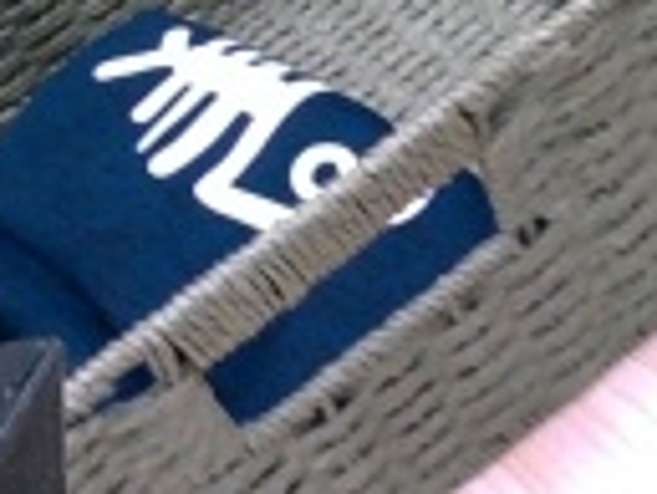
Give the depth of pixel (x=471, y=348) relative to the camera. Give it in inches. Approx. 11.3 inches
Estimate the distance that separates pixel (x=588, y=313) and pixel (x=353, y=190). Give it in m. Approx. 0.099 meters
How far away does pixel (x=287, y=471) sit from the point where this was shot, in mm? Approx. 272 millimeters
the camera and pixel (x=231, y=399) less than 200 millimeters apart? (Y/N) N
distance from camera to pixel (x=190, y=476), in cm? Approx. 25.3 centimeters
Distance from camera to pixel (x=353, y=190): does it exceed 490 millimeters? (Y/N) N
